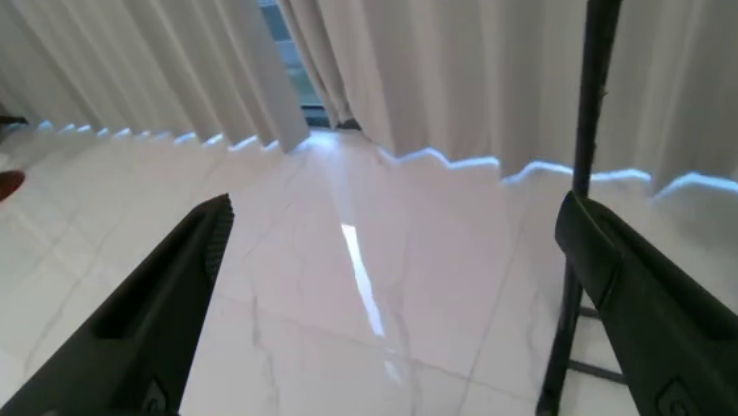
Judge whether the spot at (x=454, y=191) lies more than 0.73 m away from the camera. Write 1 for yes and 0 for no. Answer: 1
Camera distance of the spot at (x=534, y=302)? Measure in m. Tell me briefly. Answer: That's 1.05 m.
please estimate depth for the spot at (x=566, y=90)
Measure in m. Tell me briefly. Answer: Around 1.22 m.
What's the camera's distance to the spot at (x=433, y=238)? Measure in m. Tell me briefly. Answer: The camera is 1.28 m from the spot at (x=433, y=238).
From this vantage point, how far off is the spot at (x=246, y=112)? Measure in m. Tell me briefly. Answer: 1.78 m.
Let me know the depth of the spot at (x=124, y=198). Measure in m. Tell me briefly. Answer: 1.83 m or so.
